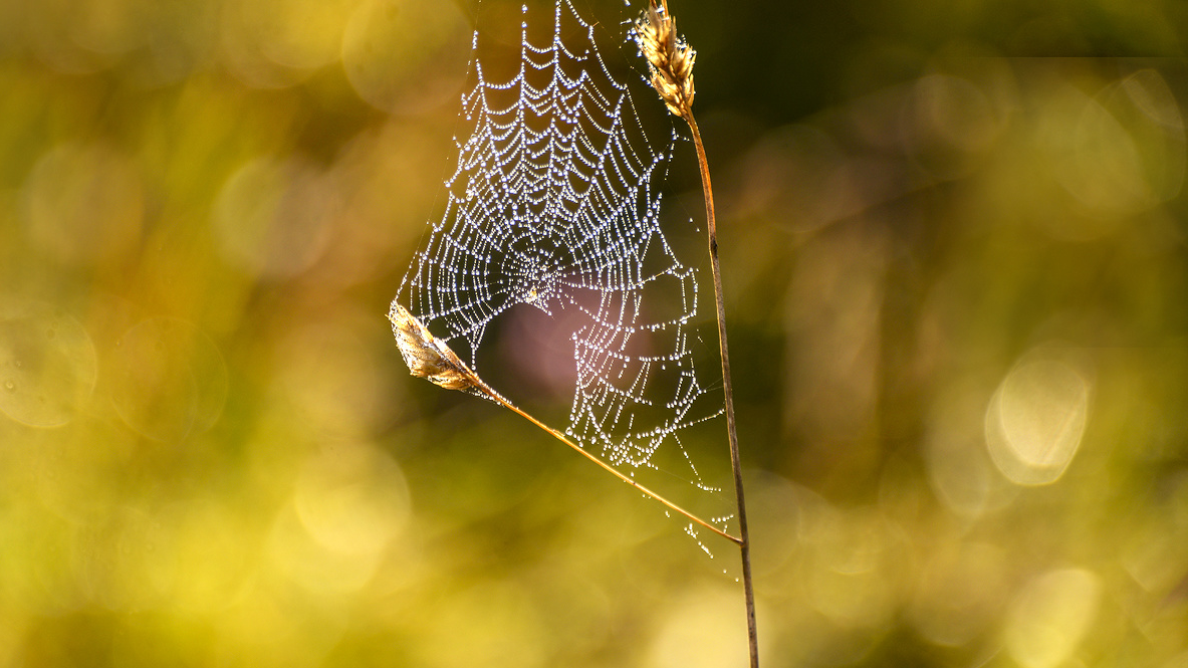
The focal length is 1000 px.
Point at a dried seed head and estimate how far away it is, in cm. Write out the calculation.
Location: (668, 59)
Opposite edges: (651, 6), (684, 115)
Size in the image = √((684 − 651)² + (115 − 6)²) = 114 px
True size ≈ 1.7 cm
Distance from the camera = focal length × true size ÷ size in the image = 1000 × 1.7 ÷ 114 = 14.9 cm
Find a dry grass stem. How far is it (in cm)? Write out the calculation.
Location: (464, 378)
Opposite edges: (389, 318), (737, 540)
Size in the image = √((737 − 389)² + (540 − 318)²) = 413 px
True size ≈ 6.5 cm
Distance from the camera = focal length × true size ÷ size in the image = 1000 × 6.5 ÷ 413 = 15.7 cm
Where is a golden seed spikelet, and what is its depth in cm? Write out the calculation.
Location: (428, 352)
Opposite edges: (389, 312), (482, 394)
Size in the image = √((482 − 389)² + (394 − 312)²) = 124 px
True size ≈ 2.0 cm
Distance from the camera = focal length × true size ÷ size in the image = 1000 × 2.0 ÷ 124 = 16.1 cm
